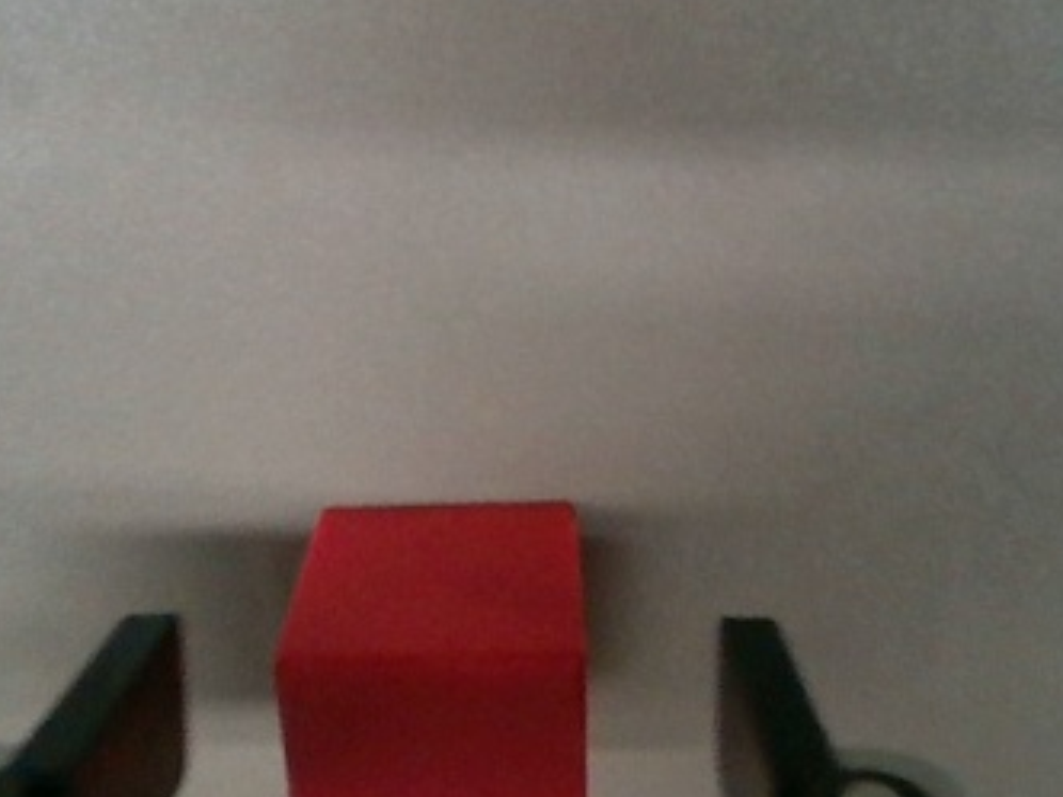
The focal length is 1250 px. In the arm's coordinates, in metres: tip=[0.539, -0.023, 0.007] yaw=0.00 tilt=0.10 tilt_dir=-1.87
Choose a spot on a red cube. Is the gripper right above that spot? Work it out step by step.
Red cube: at (443, 737)
Where the gripper would land: (450, 722)
Gap right in the image ≈ 0.002 m
Gap up in the image ≈ 0.014 m
Image right, in the arm's axes = (cos(yaw), sin(yaw)) = (cos(0.00), sin(0.00)) = (1.000, 0.000)
Image up, in the arm's axes = (-sin(yaw), cos(yaw)) = (0.000, 1.000)
Move = gap right × image right + gap up × image up = 0.002 × (1.000, 0.000) + 0.014 × (0.000, 1.000) = (0.002, 0.014) m
Goal = tip + move = (0.539, -0.023) + (0.002, 0.014) = (0.541, -0.009) m
Distance to move = √(0.002² + 0.014²) = 0.014 m
Lined up (within 0.02 m)? 0.014 < 0.02, so yes
